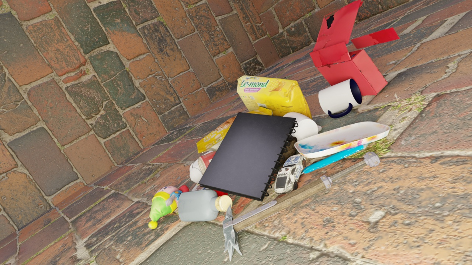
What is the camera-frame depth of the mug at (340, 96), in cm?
97.5
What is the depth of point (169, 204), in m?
0.901
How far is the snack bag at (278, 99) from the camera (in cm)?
103.7
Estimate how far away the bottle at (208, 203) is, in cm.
78.2
